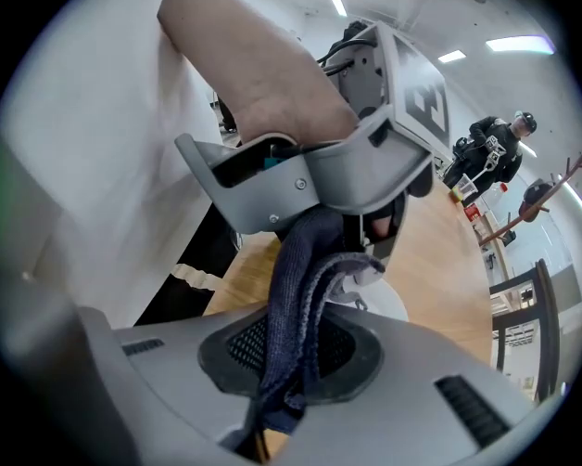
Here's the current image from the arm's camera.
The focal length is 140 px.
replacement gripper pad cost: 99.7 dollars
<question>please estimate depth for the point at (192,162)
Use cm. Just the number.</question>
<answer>6.8</answer>
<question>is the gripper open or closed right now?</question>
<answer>closed, gripping some fabric</answer>
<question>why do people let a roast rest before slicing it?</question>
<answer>resting helps the meat hold on to its juices so it stays moist when you cut it.</answer>
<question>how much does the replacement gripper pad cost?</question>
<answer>99.7 dollars</answer>
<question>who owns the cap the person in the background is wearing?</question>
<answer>i can't tell who owns it from a photo.</answer>
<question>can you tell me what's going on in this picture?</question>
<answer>a gripper is holding a dark blue cloth over a wooden table, with someone's arm in a grey device up close and a person in dark clothes and a cap in the background.</answer>
